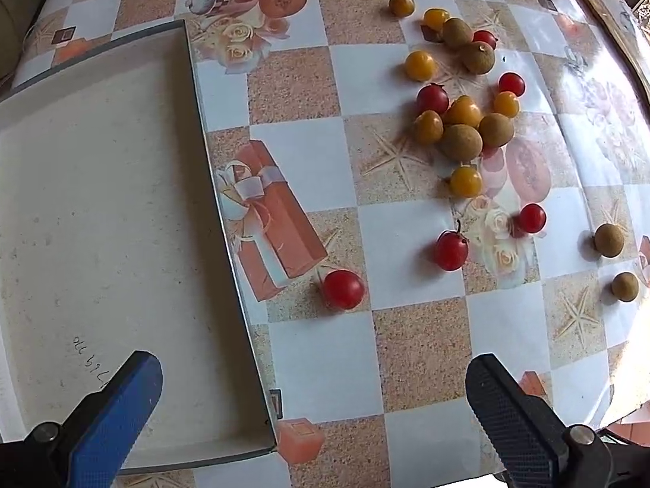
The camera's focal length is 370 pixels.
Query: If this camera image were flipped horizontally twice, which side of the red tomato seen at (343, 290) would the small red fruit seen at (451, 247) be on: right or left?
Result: right
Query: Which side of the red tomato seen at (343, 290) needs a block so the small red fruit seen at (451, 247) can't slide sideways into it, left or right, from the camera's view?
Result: right
